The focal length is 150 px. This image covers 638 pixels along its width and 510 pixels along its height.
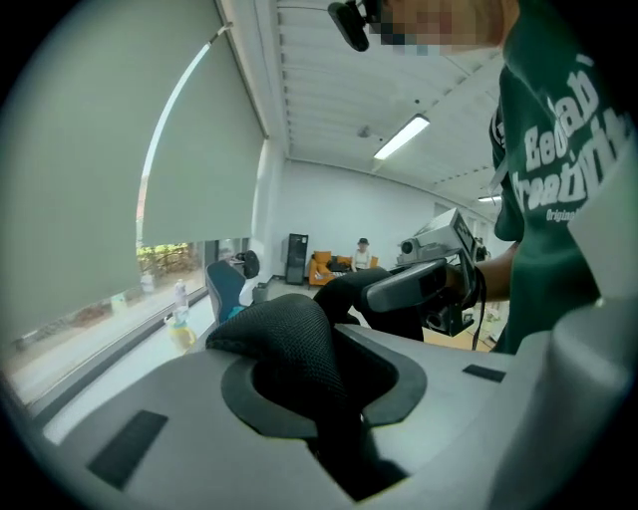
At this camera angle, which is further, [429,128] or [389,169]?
[389,169]

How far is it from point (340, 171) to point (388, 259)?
2693 millimetres

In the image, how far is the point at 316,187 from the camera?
140.18 inches

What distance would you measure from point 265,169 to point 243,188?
29.50 inches

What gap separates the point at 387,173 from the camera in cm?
361.9

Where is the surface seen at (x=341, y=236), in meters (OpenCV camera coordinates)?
(0.564, -0.381, 3.758)

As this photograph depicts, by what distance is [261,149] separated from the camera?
216.0 cm

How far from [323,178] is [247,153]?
2.22 m

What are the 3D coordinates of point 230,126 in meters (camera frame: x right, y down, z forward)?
(-0.881, -1.258, 1.110)

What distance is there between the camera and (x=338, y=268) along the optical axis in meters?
3.26

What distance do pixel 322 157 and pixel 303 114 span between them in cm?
143.8

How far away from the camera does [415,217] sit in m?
3.94

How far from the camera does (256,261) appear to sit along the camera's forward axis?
2267 mm

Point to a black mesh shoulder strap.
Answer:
(289,345)

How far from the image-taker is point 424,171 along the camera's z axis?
3188 mm

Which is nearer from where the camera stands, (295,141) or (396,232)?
(295,141)

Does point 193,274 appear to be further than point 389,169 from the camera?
No

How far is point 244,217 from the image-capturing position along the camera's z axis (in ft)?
6.51
